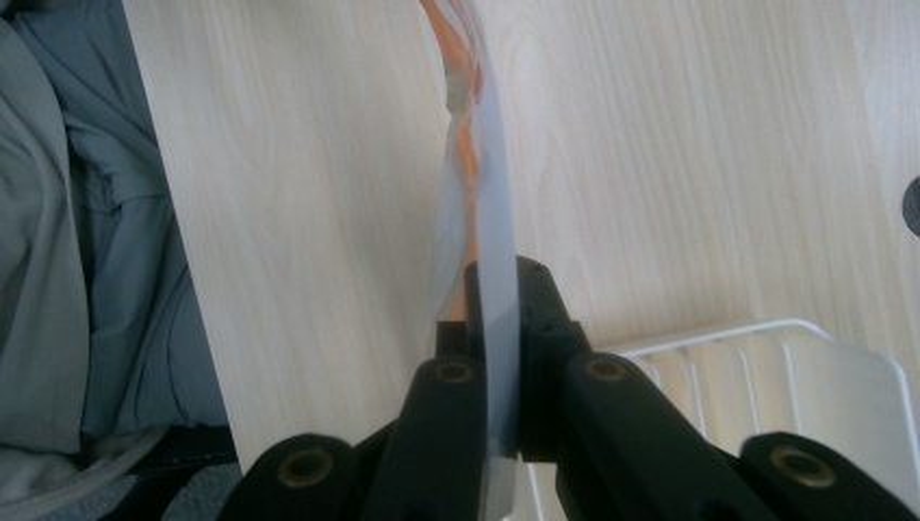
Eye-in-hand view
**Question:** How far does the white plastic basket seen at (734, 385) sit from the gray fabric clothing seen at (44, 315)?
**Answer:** 46.9 cm

